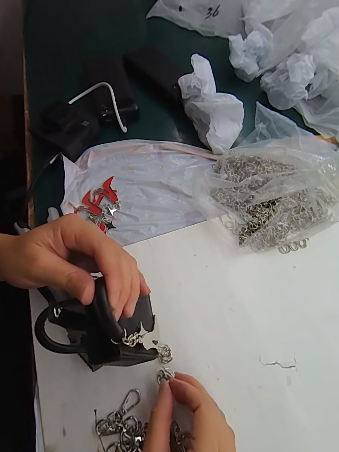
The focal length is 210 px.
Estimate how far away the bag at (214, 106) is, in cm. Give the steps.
Endpoints: (181, 76), (235, 141)
True size: about 13.5 cm
Size in the image = sqrt((235 - 181)^2 + (141 - 76)^2) = 85 px
Depth = focal length * true size / size in the image = 210 * 13.5 / 85 = 33.4 cm
